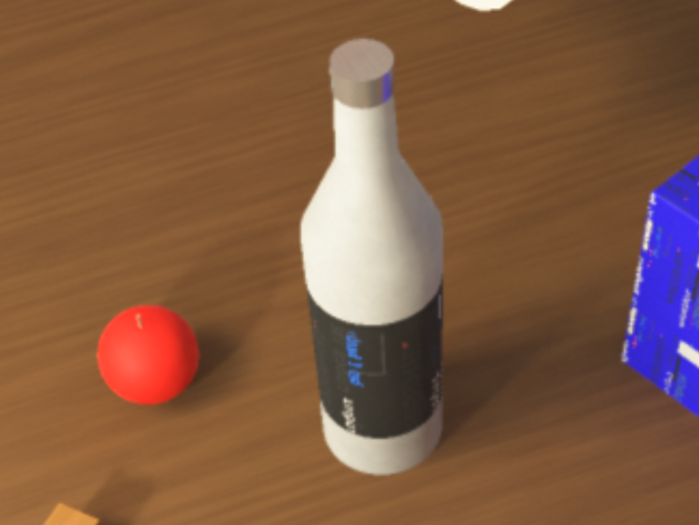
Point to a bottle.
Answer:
(375, 278)

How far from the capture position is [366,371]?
76.4 cm

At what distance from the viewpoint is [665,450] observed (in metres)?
0.84

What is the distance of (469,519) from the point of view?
2.690ft

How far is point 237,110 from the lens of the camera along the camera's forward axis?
1072 millimetres

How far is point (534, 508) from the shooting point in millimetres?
823

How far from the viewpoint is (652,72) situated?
1.07 meters

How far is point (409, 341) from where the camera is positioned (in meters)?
0.75
